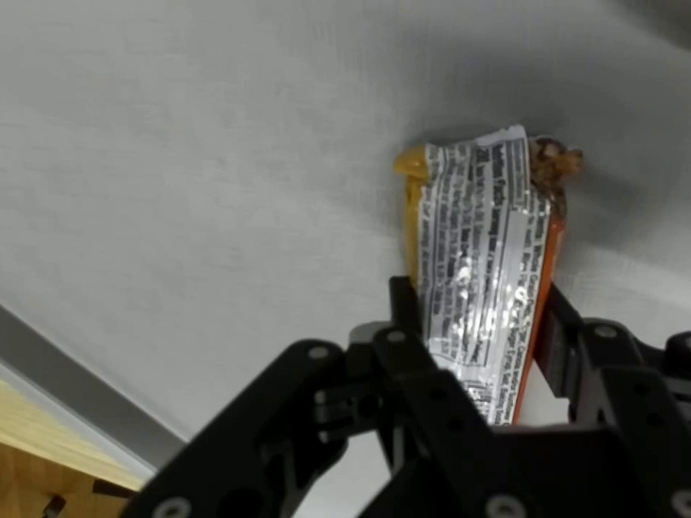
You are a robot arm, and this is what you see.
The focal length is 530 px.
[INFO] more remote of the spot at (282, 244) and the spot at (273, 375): spot at (282, 244)
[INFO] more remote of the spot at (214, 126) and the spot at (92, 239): spot at (92, 239)
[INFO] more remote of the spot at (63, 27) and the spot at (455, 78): spot at (63, 27)
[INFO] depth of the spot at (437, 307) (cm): 15
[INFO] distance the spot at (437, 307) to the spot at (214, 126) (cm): 9
